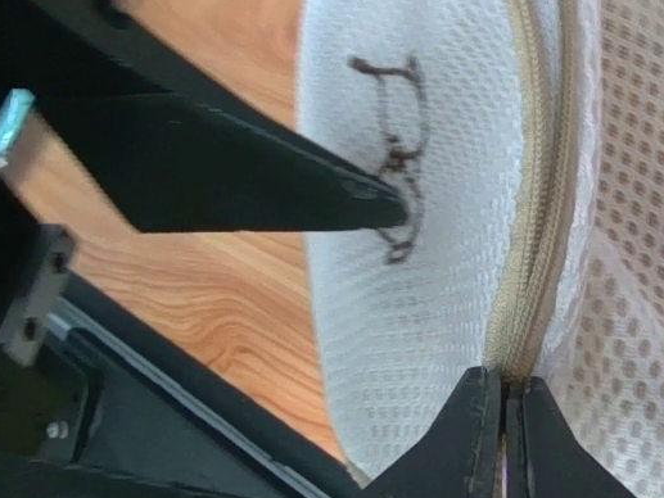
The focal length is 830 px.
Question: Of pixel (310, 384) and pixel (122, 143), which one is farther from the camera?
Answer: Pixel (310, 384)

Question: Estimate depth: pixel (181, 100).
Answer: 7.8 in

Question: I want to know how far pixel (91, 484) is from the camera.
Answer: 6.0 in

